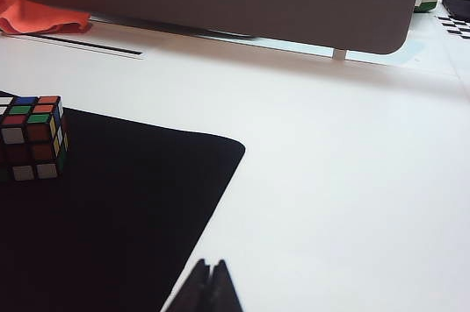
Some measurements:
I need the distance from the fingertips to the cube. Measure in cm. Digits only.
30.1
